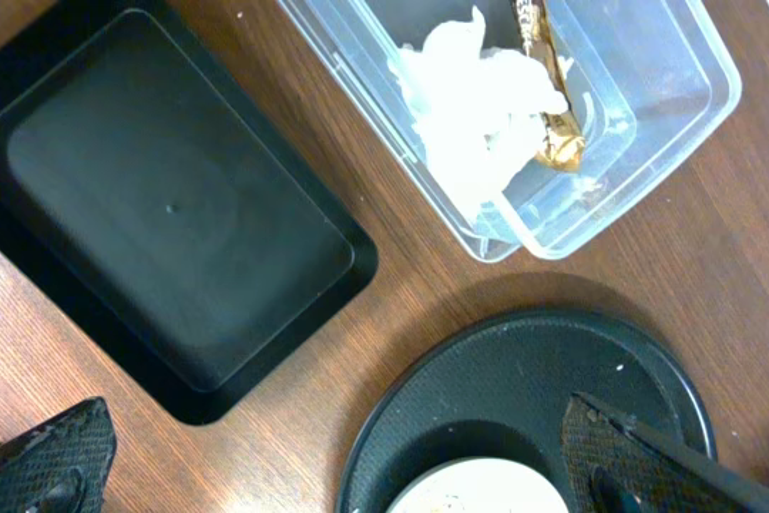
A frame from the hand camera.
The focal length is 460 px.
1. fingertips to the round black tray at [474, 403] under 0.75 meters? True or false?
true
2. Sideways, where's the foil wrapper compared to the fingertips? Answer in a sentence.
That's 0.174 meters to the right.
3. How far does the TCP still need to travel forward to reach the level of the foil wrapper? Tell me briefly.
Looks like 0.296 meters.
